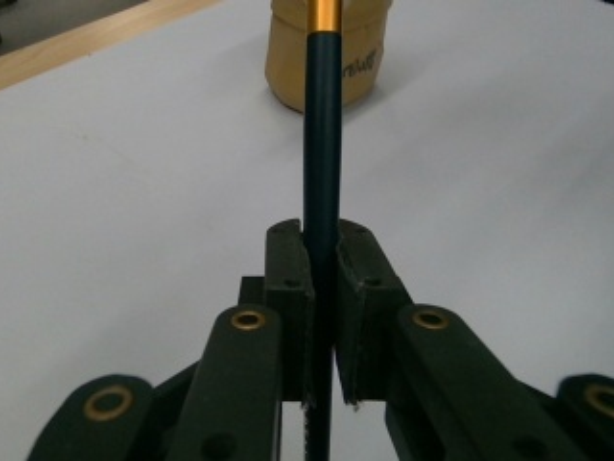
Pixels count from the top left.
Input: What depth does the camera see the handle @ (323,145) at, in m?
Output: Depth: 0.079 meters.
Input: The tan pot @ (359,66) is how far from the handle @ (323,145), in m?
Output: Roughly 0.219 meters in a straight line.
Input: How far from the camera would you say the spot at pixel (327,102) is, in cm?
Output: Close to 7.8 centimeters.
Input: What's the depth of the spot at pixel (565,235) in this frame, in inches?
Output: It's roughly 9.3 inches from the lens.
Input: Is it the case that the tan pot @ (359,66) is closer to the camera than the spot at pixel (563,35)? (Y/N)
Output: Y
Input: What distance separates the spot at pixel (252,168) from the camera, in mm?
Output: Estimated at 261 millimeters.
